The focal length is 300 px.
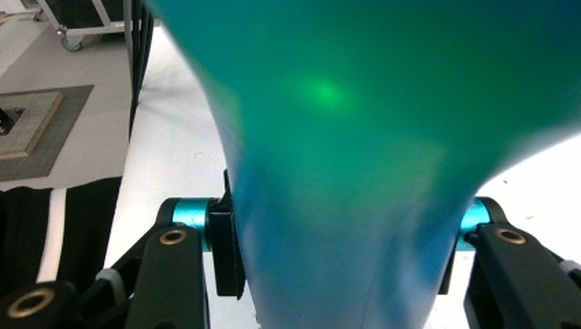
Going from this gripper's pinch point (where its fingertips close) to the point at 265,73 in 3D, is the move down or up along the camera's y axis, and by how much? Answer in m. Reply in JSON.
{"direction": "up", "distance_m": 0.020}

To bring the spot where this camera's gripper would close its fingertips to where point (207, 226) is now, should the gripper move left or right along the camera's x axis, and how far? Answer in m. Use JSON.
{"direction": "left", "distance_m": 0.031}

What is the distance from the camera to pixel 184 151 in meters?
0.259

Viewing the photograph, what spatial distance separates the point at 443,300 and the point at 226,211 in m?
0.156

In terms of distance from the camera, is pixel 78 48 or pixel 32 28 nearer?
pixel 78 48

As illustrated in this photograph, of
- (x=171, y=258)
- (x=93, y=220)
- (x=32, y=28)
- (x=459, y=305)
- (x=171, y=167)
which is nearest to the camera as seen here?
(x=171, y=258)

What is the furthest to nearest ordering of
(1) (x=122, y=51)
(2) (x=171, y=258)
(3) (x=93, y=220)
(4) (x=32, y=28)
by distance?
(4) (x=32, y=28) > (1) (x=122, y=51) > (3) (x=93, y=220) > (2) (x=171, y=258)

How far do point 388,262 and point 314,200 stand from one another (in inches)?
0.88

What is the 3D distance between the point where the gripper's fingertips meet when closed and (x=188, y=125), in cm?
20.4

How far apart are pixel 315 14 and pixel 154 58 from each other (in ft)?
1.276

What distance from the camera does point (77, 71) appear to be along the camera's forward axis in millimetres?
1513

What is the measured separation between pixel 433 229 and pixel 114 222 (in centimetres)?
22.0

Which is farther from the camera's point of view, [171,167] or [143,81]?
[143,81]

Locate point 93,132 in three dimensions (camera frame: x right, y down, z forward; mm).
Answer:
(-798, -129, 1203)

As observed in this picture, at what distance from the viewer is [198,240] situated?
69 millimetres

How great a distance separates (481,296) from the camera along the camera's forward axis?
67 mm

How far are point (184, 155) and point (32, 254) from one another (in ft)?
0.591

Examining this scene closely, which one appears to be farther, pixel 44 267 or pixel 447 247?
pixel 44 267

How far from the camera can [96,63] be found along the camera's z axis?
1.565 m

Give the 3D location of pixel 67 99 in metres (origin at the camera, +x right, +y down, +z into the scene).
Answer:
(-1.022, -0.296, 1.358)

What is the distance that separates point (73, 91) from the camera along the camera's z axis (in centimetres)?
140.2

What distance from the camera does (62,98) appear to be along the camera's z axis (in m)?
1.347

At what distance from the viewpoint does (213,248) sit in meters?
0.082

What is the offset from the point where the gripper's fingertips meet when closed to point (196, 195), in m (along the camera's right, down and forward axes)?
(-0.080, 0.017, 0.114)

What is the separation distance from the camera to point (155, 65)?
0.360 m

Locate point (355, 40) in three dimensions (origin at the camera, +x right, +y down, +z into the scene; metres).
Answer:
(0.009, -0.017, 0.041)
